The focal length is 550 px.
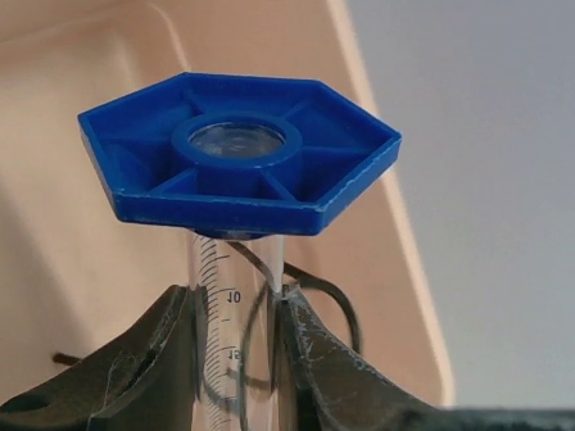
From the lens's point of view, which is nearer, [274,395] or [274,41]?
[274,395]

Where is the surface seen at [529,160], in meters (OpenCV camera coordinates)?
(0.166, -0.038, 0.384)

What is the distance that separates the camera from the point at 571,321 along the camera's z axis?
1.350 ft

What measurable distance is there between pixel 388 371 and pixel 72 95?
0.789 feet

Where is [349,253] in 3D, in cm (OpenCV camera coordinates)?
(3.4, 2.1, 30.6)

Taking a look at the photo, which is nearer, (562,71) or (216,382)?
(216,382)

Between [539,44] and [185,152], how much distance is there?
1.035ft

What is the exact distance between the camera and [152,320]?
0.112 metres

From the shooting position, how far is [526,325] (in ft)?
1.440

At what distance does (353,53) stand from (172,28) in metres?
0.102

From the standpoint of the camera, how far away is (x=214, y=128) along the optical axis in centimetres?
11.6

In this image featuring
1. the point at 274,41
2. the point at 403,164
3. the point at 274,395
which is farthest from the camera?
the point at 403,164

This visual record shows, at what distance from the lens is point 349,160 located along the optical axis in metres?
0.109

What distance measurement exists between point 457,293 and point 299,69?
292 mm

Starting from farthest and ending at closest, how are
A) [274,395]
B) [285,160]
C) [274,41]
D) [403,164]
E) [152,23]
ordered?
[403,164]
[152,23]
[274,41]
[274,395]
[285,160]

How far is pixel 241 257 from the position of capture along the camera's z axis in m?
0.113

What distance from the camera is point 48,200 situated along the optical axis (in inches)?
11.43

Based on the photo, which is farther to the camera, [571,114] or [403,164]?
[403,164]

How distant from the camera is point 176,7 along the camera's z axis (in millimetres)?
266

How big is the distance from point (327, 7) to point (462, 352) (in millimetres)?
361

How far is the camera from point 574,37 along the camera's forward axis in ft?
1.094

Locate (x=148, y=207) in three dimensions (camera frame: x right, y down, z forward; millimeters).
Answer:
(-25, -1, 96)

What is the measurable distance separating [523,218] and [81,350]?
31.1 cm
